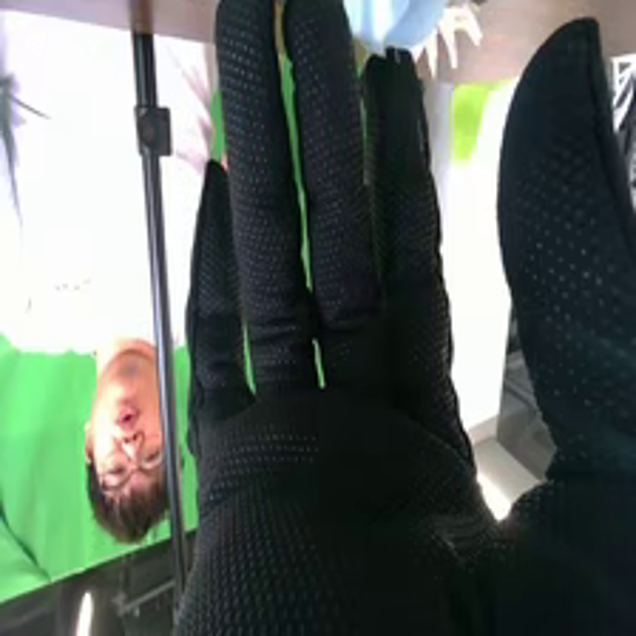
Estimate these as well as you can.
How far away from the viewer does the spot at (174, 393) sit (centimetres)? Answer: It's roughly 42.2 cm from the lens.
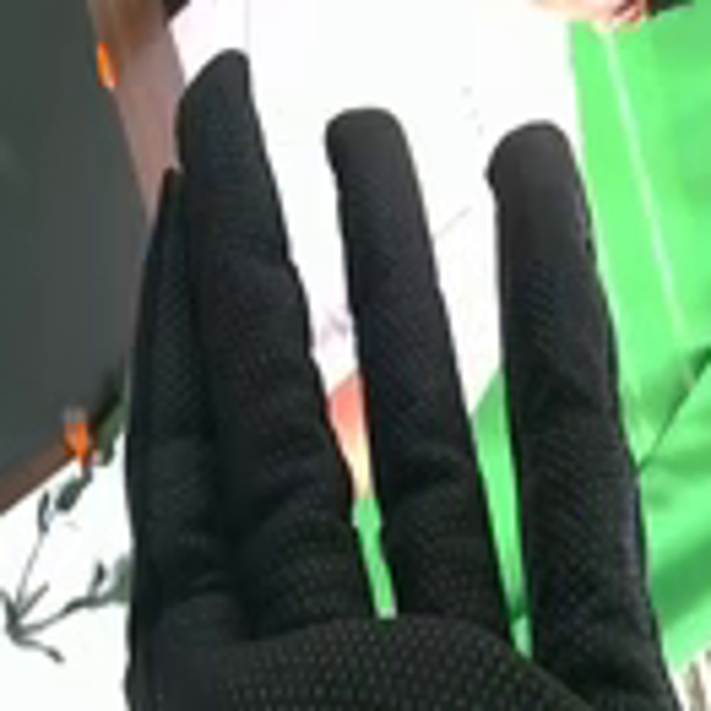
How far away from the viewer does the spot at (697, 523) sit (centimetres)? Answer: It's roughly 147.5 cm from the lens.
